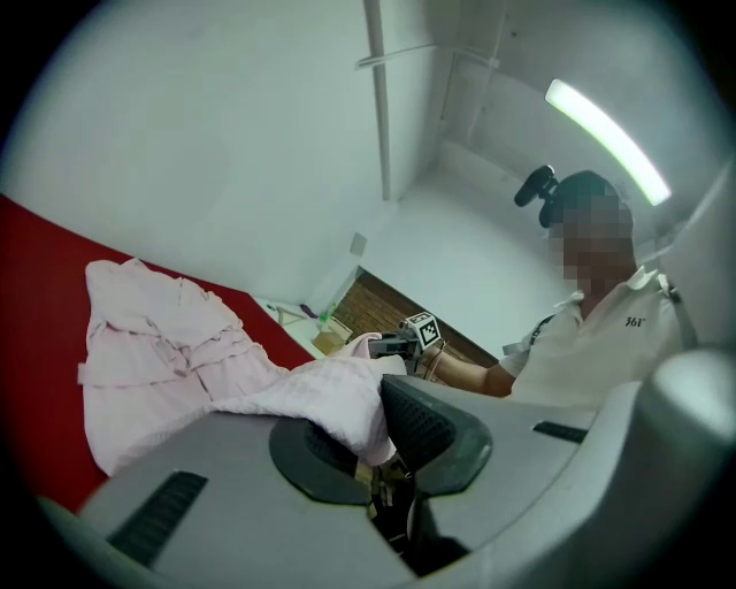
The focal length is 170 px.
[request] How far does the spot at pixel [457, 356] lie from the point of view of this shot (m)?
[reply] 1.60 m
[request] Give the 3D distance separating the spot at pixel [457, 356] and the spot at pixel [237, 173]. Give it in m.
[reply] 2.09 m
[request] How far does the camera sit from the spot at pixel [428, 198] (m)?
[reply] 1.81 m
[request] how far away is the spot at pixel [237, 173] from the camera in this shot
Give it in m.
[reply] 0.49 m
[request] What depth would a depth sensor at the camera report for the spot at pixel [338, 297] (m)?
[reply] 1.74 m
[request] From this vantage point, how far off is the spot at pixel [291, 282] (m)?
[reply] 1.22 m
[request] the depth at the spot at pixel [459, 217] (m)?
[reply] 1.73 m
